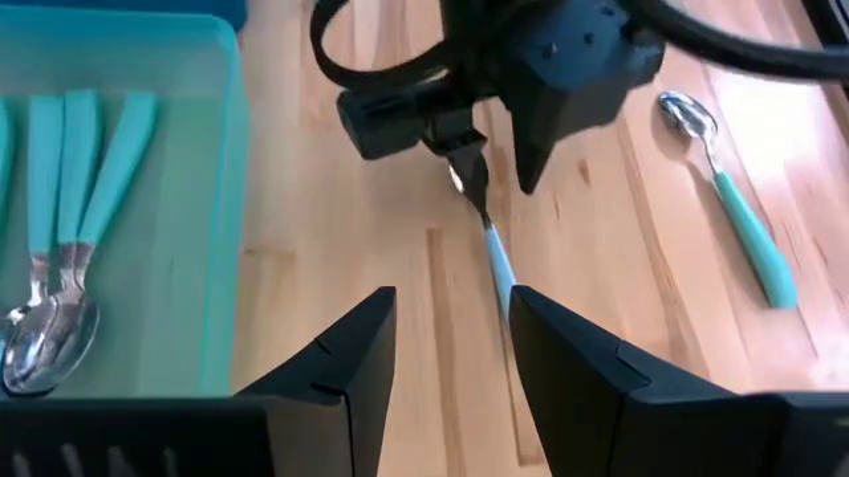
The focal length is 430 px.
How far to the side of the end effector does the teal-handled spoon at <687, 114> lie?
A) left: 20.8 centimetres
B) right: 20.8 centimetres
B

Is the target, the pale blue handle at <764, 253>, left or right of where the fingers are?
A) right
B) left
A

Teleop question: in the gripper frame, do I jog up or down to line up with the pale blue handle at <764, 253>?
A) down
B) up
A

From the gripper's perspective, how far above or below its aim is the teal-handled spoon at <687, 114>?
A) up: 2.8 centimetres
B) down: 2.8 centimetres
A

